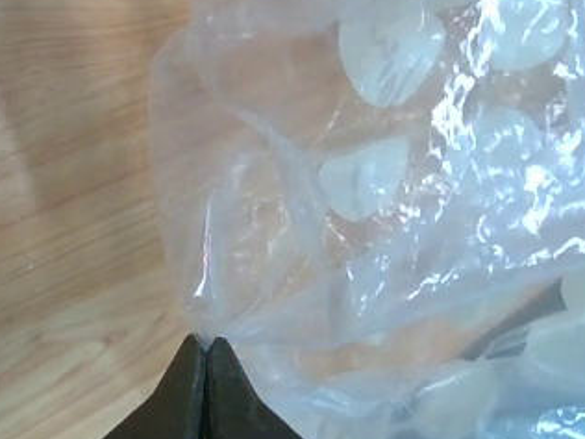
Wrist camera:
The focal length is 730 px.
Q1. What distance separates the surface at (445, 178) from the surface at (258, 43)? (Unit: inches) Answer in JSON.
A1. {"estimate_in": 3.0}

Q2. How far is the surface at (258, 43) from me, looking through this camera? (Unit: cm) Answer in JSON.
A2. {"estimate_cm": 17.7}

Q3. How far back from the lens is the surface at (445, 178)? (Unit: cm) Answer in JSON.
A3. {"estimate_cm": 22.4}

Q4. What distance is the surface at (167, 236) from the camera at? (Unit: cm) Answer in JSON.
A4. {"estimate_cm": 17.0}

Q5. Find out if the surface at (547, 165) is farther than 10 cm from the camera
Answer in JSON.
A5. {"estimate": true}

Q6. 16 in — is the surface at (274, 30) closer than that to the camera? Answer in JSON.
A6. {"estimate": true}

